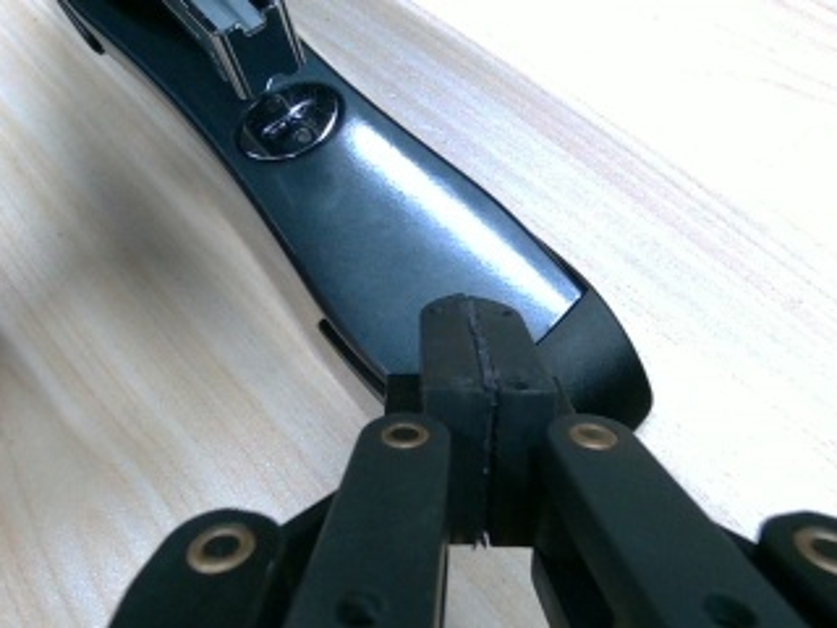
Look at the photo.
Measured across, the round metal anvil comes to 0.9 inches.
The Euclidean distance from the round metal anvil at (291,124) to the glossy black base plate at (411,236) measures 1.8 inches.
